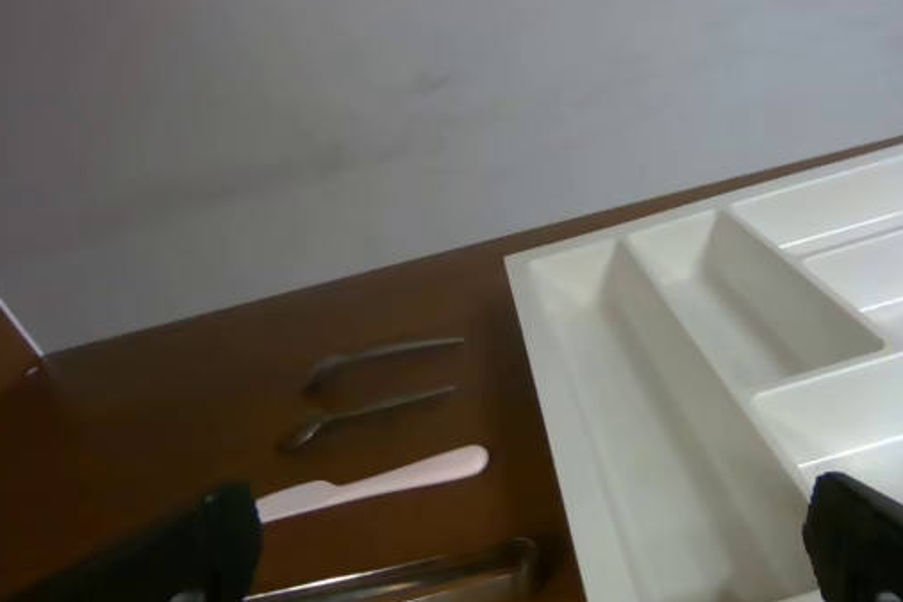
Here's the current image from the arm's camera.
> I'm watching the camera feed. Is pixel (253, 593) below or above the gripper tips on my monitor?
Pixel (253, 593) appears below the gripper tips in the photo.
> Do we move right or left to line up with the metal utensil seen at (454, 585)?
My answer: left.
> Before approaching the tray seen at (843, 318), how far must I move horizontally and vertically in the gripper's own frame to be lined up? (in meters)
To center the tray seen at (843, 318) on the tool axis, the gripper moves 0.163 m to the right and 0.072 m down.
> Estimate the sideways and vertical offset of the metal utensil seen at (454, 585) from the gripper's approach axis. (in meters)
The alignment correction needed for the metal utensil seen at (454, 585) in the end effector's frame is 0.039 m to the left and 0.168 m down.
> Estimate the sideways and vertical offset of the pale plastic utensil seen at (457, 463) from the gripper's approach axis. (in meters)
It's 0.047 m to the left and 0.165 m down.
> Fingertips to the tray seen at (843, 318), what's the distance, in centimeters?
26.9 cm in a straight line.
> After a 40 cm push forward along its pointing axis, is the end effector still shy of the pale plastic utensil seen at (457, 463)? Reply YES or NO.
NO
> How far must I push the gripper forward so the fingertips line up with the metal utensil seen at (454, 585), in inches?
4.5 in in the pointing direction.
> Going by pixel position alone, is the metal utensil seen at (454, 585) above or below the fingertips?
In the photo, the metal utensil seen at (454, 585) is below the fingertips.
